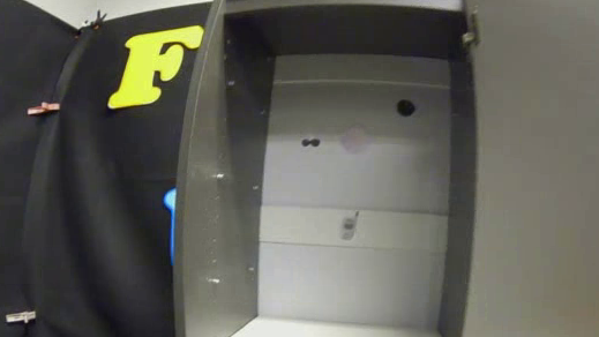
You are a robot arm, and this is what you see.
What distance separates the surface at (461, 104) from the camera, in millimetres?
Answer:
559
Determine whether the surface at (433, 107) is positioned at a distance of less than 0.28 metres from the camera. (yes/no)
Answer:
no
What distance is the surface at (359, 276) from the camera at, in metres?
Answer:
0.622
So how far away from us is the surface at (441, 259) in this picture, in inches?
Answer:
23.8
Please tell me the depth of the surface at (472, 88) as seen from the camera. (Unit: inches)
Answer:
17.2
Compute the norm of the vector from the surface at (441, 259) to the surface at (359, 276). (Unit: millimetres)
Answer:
154
